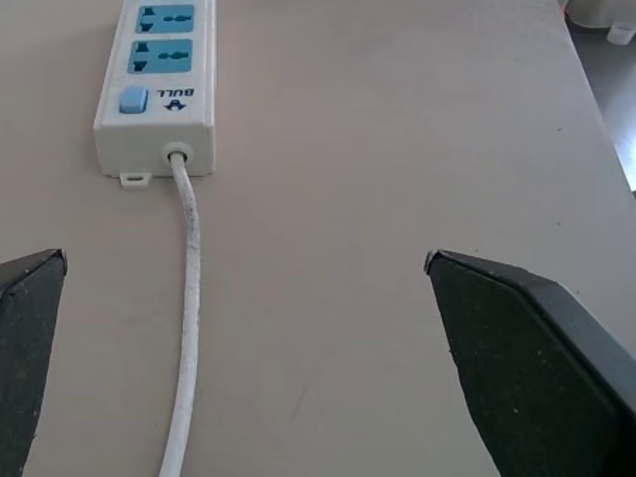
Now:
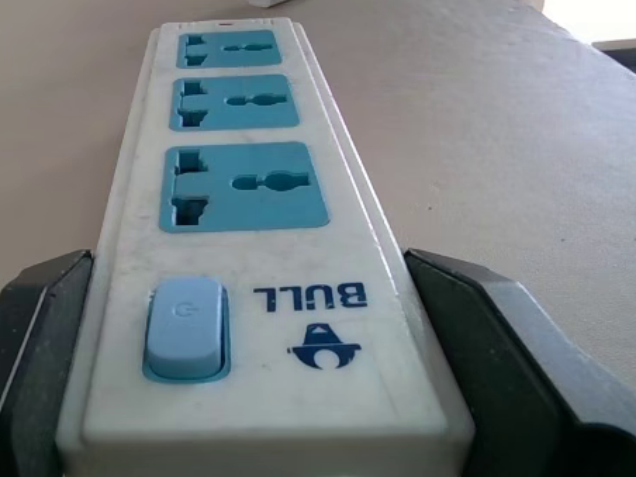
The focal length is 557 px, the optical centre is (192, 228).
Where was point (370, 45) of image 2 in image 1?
[426, 19]
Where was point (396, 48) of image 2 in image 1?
[442, 25]
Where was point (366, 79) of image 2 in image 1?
[410, 46]
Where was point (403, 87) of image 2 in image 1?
[430, 57]
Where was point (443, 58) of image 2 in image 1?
[470, 40]
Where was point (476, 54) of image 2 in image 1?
[494, 41]
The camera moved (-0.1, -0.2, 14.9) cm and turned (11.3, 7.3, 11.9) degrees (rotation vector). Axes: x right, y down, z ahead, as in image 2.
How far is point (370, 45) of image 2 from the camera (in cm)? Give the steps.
Same point in image 1: (426, 19)
Lens distortion: small
Without the rotation = (426, 19) rotated by (-11.3, -7.3, -11.9) degrees = (304, 110)
Shift in x = 304 - 370 = -66 px
Pixels from centre = 304 - 192 = 112 px
Depth = (focal length * move right - pixels from centre * move ahead) / shift = (557 * (-0.1) - 112 * 14.9) / (-66) = (-55.7 - 1668.8) / (-66) = -1724.5 / (-66) = 26.1 cm
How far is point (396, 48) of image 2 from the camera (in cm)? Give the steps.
Same point in image 1: (442, 25)
Lens distortion: small
Without the rotation = (442, 25) rotated by (-11.3, -7.3, -11.9) degrees = (319, 113)
Shift in x = 319 - 396 = -77 px
Pixels from centre = 319 - 192 = 127 px
Depth = (focal length * move right - pixels from centre * move ahead) / shift = (557 * (-0.1) - 127 * 14.9) / (-77) = (-55.7 - 1892.3) / (-77) = -1948 / (-77) = 25.3 cm
